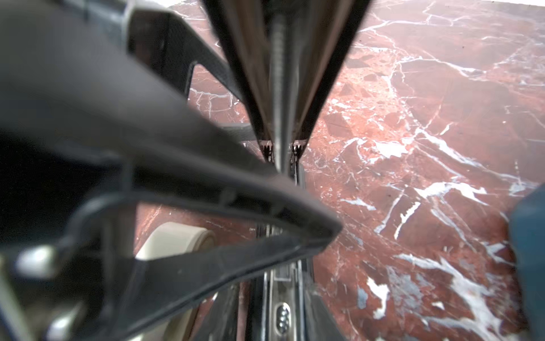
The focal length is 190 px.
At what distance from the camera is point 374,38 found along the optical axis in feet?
0.862

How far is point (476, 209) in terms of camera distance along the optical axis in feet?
0.397

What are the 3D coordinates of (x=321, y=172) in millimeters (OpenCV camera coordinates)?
(43, 1, 147)

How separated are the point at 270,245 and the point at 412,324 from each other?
90 mm

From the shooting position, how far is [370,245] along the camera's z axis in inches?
4.53

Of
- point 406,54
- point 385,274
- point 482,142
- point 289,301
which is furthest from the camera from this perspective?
point 406,54

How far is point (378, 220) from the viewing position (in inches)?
4.84

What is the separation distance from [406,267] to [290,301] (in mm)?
76

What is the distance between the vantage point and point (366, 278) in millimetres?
106

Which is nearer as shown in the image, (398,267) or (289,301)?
(289,301)

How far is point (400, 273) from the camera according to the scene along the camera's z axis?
0.346 ft

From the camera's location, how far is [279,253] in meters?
0.060

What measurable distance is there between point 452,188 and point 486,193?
0.019 m

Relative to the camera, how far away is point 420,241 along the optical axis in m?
0.114

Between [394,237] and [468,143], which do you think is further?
[468,143]

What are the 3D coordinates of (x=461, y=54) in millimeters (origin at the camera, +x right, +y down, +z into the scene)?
(226, -127, 221)

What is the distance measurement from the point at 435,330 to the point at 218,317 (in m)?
0.103
